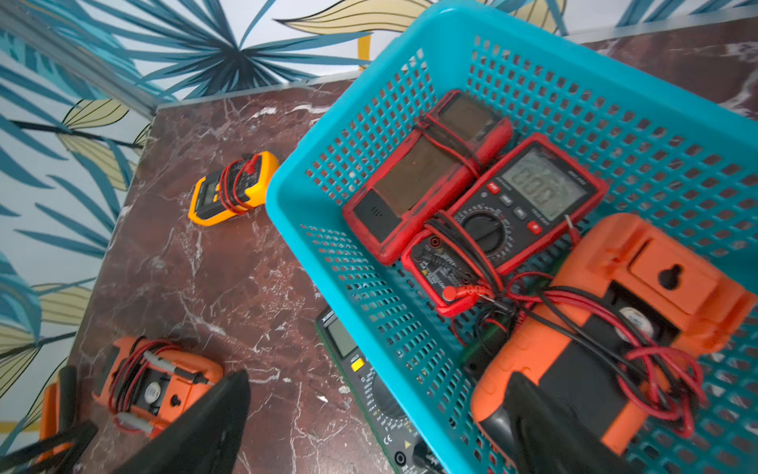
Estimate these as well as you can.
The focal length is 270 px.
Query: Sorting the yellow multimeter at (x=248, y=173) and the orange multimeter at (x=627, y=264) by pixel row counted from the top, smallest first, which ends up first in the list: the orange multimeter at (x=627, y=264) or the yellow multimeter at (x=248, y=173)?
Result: the yellow multimeter
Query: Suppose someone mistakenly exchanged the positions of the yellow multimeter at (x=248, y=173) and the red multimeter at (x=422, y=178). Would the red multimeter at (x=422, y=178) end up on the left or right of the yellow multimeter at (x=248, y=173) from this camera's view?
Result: left
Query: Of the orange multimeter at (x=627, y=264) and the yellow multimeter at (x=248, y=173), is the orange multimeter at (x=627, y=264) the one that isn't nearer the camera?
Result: no
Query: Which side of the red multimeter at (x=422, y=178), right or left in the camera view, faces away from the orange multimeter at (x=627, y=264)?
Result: left
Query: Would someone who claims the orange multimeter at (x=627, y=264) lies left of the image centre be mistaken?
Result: yes
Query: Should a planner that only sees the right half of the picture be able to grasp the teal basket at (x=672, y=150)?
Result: yes
